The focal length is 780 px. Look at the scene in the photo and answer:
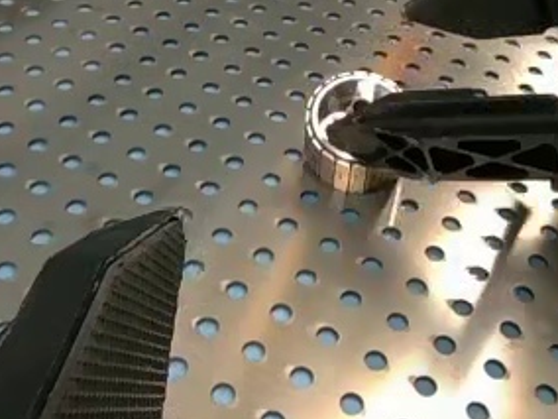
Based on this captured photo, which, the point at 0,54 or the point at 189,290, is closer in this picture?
the point at 189,290

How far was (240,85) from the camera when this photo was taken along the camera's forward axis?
283mm

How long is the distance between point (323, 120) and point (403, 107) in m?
0.04

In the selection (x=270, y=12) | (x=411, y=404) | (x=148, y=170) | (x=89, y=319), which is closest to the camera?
(x=89, y=319)

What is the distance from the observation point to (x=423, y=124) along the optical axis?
22.0cm

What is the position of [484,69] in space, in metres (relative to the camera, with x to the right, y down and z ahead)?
(0.083, -0.056, 0.305)

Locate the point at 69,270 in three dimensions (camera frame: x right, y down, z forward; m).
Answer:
(-0.022, 0.006, 0.085)

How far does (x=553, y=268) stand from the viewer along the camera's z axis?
0.23 m

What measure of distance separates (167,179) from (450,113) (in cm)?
9.3

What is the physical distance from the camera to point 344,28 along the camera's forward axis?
0.31m

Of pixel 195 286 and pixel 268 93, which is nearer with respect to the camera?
pixel 195 286

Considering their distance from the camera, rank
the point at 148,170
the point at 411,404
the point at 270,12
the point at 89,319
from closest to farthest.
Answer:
the point at 89,319 → the point at 411,404 → the point at 148,170 → the point at 270,12

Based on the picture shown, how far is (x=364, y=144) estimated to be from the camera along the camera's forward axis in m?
0.24

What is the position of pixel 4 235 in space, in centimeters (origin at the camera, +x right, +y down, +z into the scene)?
(-8.0, 0.7, 23.5)

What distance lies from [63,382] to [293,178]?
0.19 metres

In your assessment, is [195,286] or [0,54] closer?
[195,286]

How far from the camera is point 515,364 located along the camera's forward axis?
21.2 cm

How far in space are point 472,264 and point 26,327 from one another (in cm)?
17.8

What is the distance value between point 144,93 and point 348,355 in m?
0.12

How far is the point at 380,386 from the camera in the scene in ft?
0.68

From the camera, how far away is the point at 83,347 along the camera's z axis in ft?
0.24

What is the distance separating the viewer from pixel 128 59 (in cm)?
29.0

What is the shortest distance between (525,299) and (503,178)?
0.121 ft
